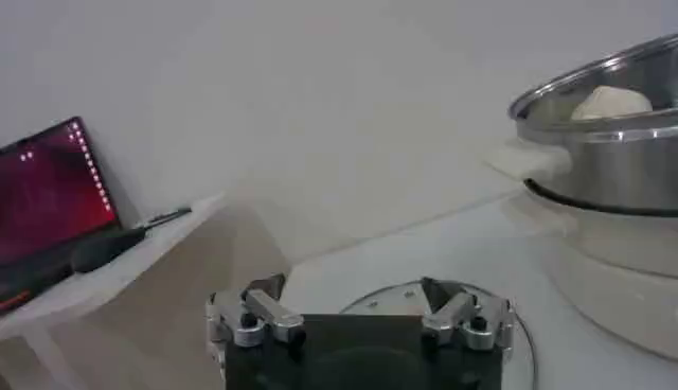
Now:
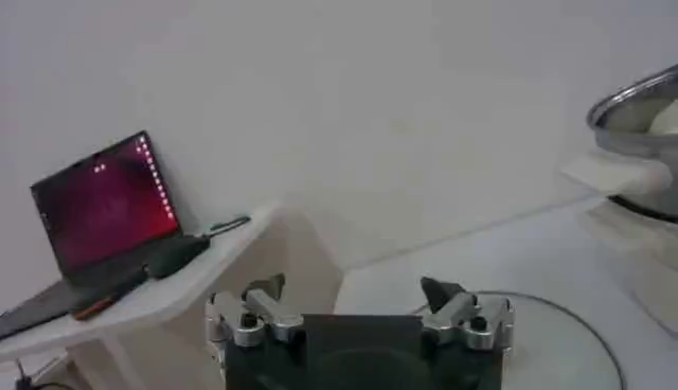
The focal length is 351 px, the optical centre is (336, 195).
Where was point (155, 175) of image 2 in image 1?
[90, 164]
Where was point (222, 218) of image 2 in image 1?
[164, 210]
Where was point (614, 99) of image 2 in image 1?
[535, 93]
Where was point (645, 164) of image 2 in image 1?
[552, 151]
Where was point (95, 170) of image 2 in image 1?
[21, 158]
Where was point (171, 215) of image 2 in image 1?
[108, 207]
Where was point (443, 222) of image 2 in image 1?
[389, 214]
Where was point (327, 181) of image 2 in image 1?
[275, 173]
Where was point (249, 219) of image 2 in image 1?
[190, 211]
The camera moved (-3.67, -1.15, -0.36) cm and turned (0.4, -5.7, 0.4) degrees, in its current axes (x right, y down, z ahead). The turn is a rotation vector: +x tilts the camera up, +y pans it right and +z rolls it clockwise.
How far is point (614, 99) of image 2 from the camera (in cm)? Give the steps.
Same point in image 1: (535, 93)
Lens distortion: small
Without the rotation = (535, 93) rotated by (-0.4, 5.7, -0.4) degrees = (583, 88)
Parallax in x = 583 − 614 = -31 px
Pixels from centre = 583 − 336 = 247 px
Depth = (focal length × move right − pixels from centre × move ahead) / parallax = (351 × (-3.67) − 247 × (-0.36)) / (-31) = (-1288.17 − (-88.92)) / (-31) = -1199.25 / (-31) = 38.7 cm
